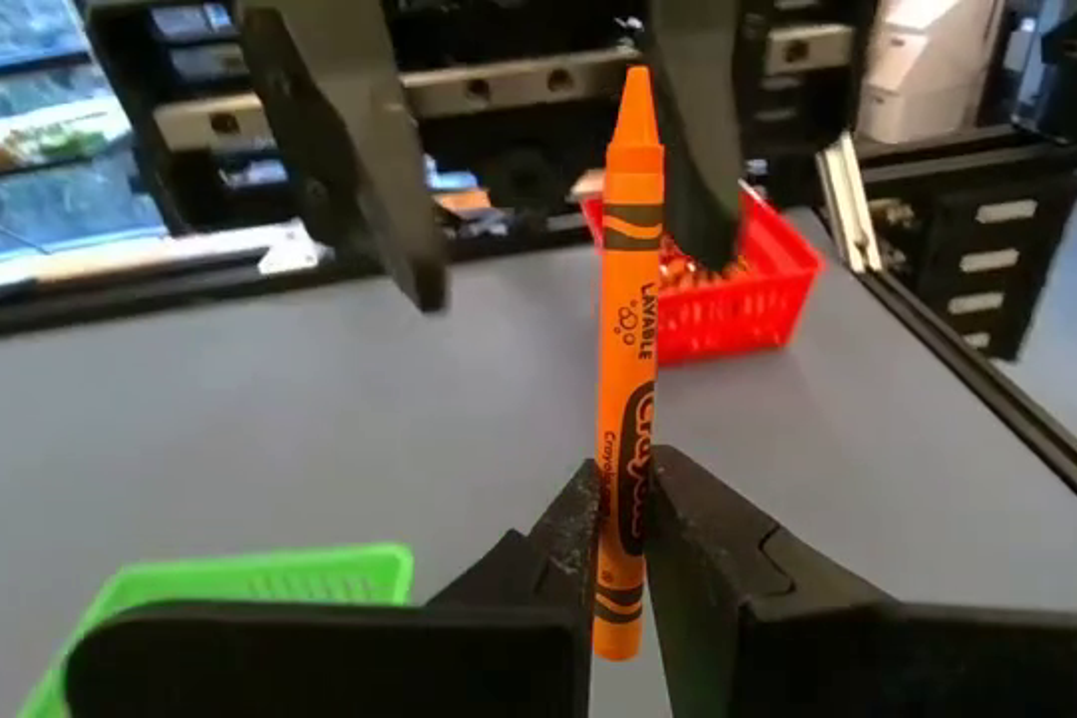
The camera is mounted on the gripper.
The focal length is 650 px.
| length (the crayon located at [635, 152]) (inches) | 3.4 |
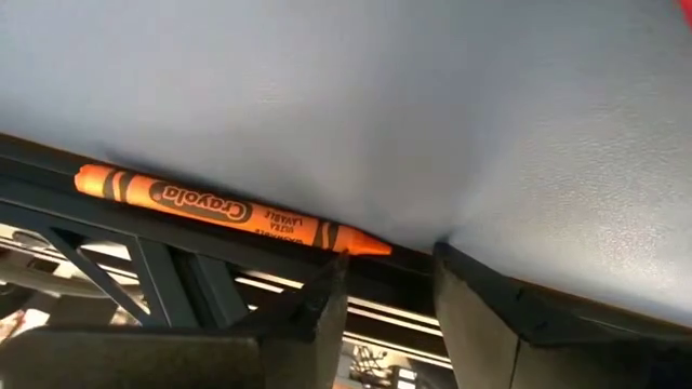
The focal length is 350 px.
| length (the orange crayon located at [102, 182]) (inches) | 3.9 |
